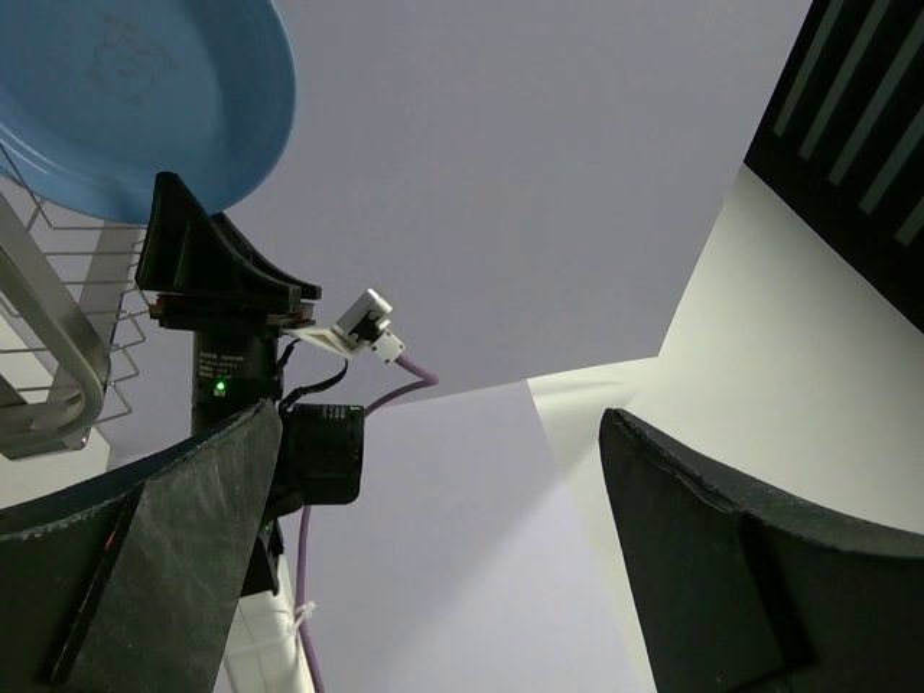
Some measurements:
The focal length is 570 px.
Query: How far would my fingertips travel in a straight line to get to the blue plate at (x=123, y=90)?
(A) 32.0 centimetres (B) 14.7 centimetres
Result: A
